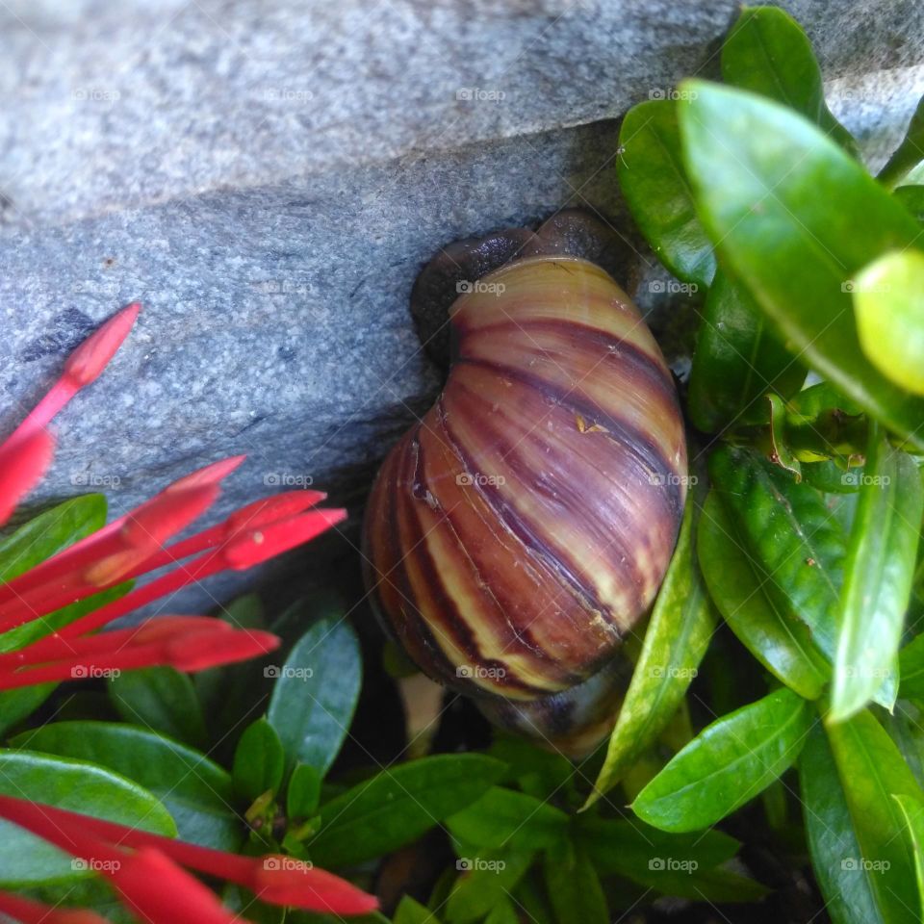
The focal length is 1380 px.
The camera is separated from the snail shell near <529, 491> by 150 millimeters.
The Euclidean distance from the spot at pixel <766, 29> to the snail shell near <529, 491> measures 54 millimeters.
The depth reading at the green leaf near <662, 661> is 157 millimeters.
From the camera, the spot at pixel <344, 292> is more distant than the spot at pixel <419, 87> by 25 millimeters.
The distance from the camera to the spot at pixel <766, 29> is 142 millimeters.
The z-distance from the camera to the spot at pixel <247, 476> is 177 millimeters.
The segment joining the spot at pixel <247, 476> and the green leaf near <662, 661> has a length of 58 millimeters.
